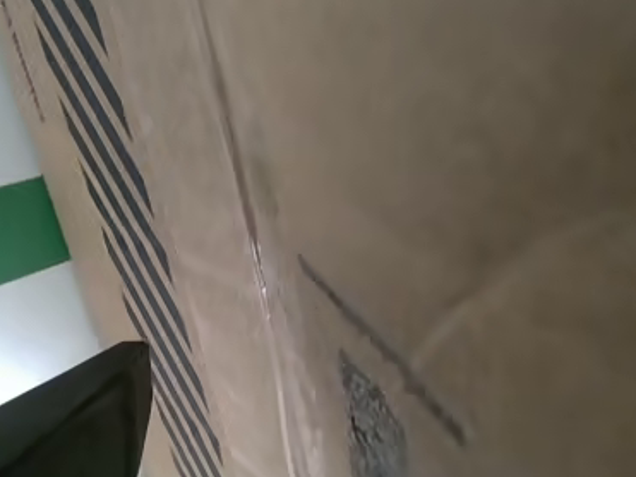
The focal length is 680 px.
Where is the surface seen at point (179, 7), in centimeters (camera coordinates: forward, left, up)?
(9.2, 1.9, 3.1)

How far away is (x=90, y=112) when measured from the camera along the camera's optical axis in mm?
134

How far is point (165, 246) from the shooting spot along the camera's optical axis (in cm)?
12.9

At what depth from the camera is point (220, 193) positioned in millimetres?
102

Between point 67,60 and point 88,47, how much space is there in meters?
0.014

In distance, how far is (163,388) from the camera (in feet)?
0.535

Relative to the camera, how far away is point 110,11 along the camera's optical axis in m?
0.109

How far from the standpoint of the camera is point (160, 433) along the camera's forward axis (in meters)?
0.180

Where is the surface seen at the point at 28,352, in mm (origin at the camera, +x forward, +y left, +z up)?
(193, 85, -34)

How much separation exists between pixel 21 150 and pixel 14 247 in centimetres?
2.7

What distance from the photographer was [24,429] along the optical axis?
0.243 ft

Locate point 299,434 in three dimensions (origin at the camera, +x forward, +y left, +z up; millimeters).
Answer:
(111, 3, -33)

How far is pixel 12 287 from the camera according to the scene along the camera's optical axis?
18.7 centimetres

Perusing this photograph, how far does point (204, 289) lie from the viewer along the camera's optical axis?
0.121m
